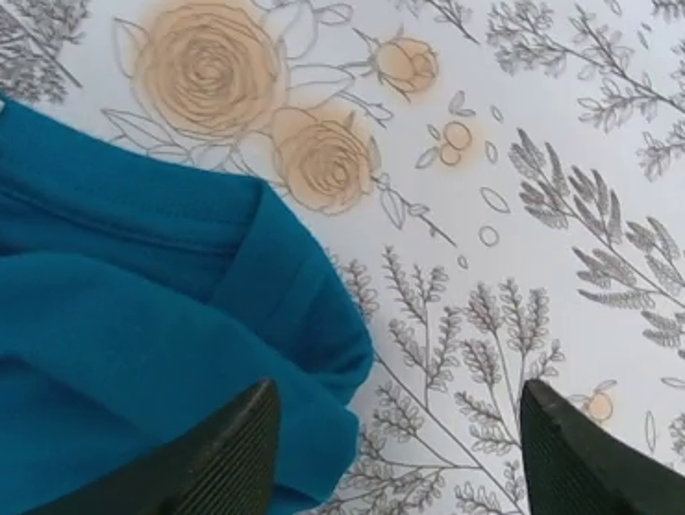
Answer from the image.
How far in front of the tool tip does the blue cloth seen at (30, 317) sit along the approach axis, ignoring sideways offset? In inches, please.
Approximately 0.7 in
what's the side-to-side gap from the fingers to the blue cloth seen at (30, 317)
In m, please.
Left 0.080 m
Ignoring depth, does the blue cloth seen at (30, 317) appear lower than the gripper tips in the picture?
No
